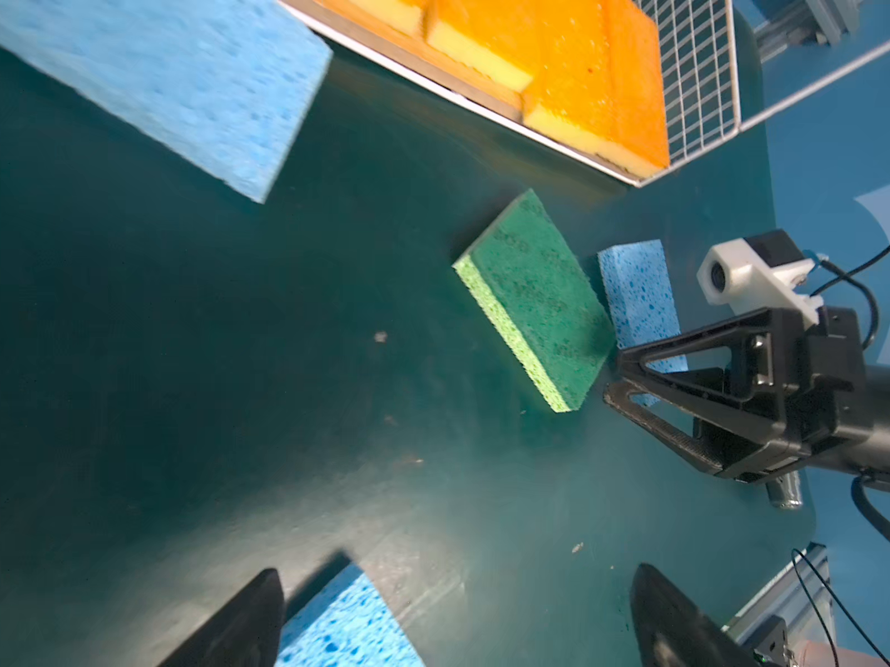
What's the forward offset of the green sponge at pixel [521, 274] from the fingertips along the tool axis, in inches? Leave out the unit.
=> 5.9
up or down, end-effector frame, gripper line to the green sponge at pixel [521, 274], how far
(Unit: inches)
=> 1.2 up
How far sideways must you move the gripper to be aligned with the green sponge at pixel [521, 274], in inches?
=> 1.4 right
